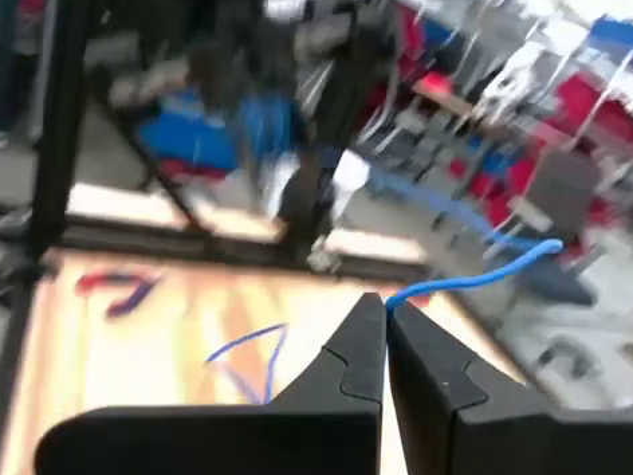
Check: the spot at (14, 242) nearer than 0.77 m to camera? yep
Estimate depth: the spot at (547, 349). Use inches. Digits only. 98.1
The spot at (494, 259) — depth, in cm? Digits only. 228.6
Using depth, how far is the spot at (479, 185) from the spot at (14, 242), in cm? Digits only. 347.3
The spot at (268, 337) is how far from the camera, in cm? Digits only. 58.7
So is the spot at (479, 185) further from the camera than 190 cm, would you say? yep
